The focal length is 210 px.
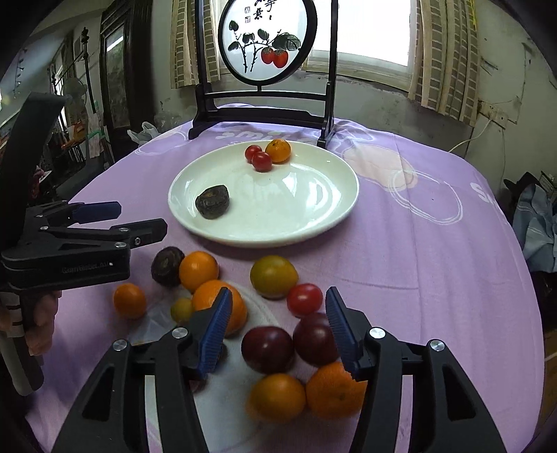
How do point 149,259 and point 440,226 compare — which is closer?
point 149,259

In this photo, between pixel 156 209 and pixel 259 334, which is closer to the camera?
pixel 259 334

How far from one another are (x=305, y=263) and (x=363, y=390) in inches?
5.39

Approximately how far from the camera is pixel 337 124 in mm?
503

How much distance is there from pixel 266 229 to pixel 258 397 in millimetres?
175

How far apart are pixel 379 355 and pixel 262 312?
0.428ft

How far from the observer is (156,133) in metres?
0.98

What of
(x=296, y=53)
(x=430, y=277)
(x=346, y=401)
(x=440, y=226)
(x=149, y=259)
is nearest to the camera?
(x=346, y=401)

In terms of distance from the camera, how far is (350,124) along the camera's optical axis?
50.7cm

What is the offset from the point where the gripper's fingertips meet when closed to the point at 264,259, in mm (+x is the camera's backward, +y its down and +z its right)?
(-55, -17, -14)

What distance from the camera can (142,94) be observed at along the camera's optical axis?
1.04m

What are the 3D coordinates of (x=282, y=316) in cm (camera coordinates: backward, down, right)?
(-17.8, 6.9, 0.2)

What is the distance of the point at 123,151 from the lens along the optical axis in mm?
1341

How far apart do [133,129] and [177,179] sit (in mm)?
1463

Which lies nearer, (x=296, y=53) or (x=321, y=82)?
(x=296, y=53)

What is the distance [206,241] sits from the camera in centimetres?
23.6

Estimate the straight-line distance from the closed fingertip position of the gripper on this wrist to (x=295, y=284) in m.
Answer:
0.05

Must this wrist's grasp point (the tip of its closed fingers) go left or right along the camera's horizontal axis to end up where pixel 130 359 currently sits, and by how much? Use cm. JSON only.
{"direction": "left", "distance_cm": 5.7}

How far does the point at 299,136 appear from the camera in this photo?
44.9cm

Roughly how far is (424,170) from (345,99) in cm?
74.5

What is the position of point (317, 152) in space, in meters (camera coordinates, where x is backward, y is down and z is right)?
(-0.336, -0.141, 0.063)

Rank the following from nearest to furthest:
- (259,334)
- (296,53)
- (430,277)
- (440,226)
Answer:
(259,334) → (430,277) → (440,226) → (296,53)

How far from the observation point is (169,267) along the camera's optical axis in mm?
190

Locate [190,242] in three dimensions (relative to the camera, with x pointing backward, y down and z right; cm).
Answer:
(-23.6, 0.6, -10.4)

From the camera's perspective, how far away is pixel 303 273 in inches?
8.22

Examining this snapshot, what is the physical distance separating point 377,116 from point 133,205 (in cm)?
105.8

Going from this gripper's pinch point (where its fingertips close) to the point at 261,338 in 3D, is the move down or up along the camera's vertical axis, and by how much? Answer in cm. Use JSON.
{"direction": "down", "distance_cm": 3.2}
